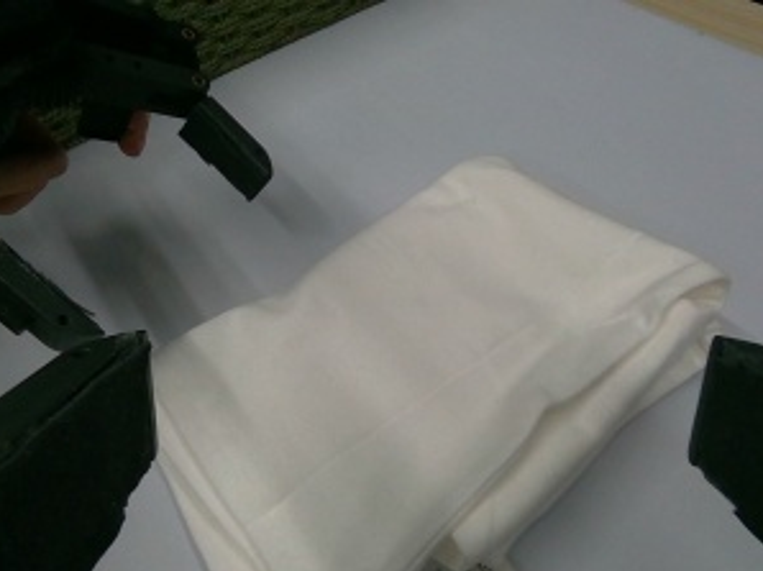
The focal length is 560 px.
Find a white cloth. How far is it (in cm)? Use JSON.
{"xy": [390, 403], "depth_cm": 20.4}
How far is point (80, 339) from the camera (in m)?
0.169
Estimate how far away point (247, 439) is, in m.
0.203
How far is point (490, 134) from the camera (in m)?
0.322
